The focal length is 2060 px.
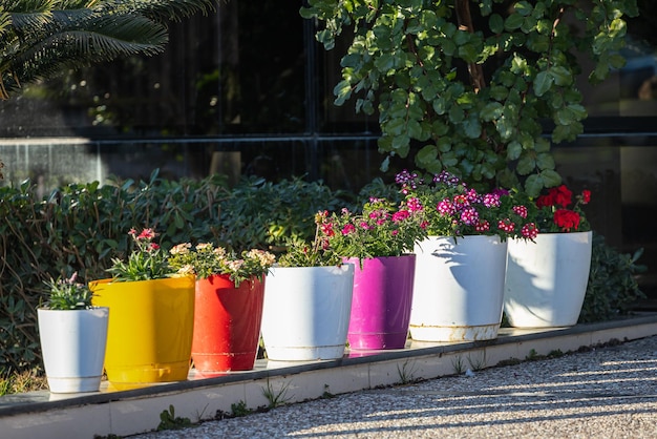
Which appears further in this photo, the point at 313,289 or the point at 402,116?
the point at 402,116

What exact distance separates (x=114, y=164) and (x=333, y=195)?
125 inches

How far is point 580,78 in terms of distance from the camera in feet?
49.6

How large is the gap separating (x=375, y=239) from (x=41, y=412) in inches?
120

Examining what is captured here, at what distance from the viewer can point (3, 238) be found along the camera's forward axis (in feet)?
38.8

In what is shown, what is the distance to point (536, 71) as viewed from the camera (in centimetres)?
1257

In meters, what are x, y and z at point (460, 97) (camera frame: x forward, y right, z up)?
(12.57, 0.80, 0.75)

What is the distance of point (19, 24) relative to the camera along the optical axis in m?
9.97

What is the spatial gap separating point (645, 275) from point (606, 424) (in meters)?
7.08

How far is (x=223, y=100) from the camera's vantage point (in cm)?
1559

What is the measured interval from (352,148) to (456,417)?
273 inches

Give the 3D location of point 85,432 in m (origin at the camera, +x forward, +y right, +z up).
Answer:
(7.91, -0.93, -0.82)

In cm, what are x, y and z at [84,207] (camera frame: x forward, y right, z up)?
(1208, -143, 7)

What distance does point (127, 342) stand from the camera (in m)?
8.55

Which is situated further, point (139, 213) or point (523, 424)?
point (139, 213)

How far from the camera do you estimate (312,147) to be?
1549 centimetres

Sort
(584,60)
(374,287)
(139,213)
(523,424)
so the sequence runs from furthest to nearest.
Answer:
(584,60)
(139,213)
(374,287)
(523,424)

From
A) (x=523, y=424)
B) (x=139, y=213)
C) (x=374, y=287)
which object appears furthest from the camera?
(x=139, y=213)

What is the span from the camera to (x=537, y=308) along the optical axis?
39.6 feet

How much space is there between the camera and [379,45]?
1222 cm

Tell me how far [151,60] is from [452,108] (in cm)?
379

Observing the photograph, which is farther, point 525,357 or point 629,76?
point 629,76

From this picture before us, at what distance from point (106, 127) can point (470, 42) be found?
13.5 ft
